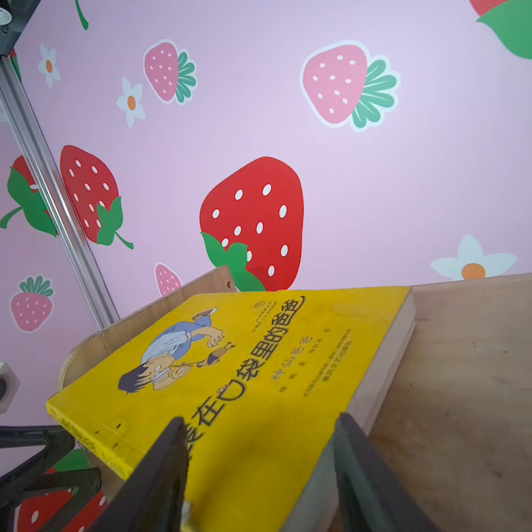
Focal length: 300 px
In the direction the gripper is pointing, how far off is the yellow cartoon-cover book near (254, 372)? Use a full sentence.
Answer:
Along the gripper's pointing direction, the yellow cartoon-cover book near (254, 372) lies ahead of the fingertips by 5 cm.
